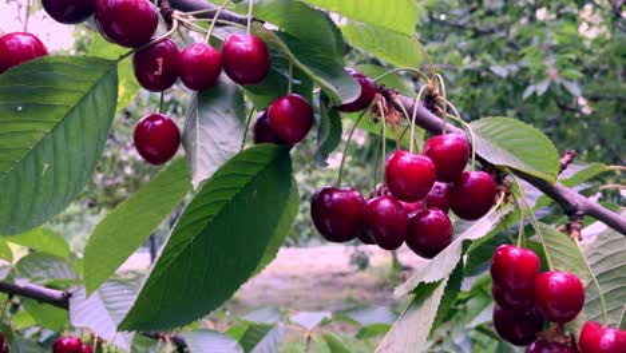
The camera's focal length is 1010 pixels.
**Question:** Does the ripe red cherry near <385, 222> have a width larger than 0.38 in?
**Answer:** Yep.

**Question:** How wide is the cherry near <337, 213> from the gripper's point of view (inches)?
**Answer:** About 0.9 in.

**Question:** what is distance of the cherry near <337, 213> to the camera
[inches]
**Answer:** About 16.6 in.

